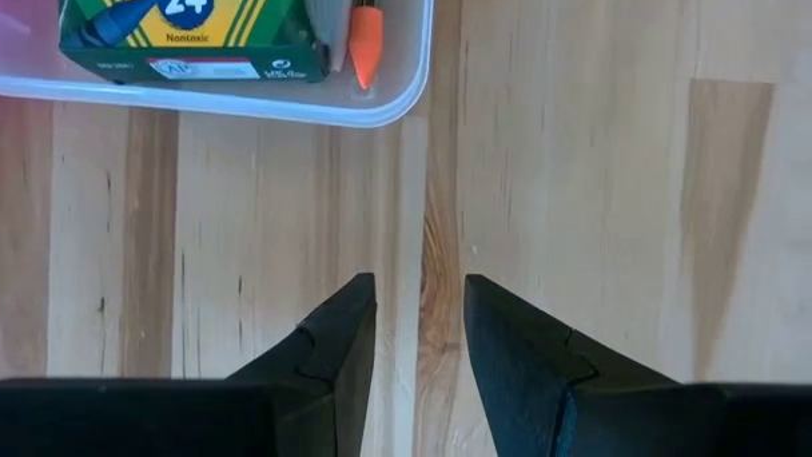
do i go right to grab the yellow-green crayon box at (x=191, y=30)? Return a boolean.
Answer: false
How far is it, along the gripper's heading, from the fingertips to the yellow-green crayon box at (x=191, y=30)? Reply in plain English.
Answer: For the fingertips to be even with the yellow-green crayon box at (x=191, y=30), the arm must advance 3.1 cm.
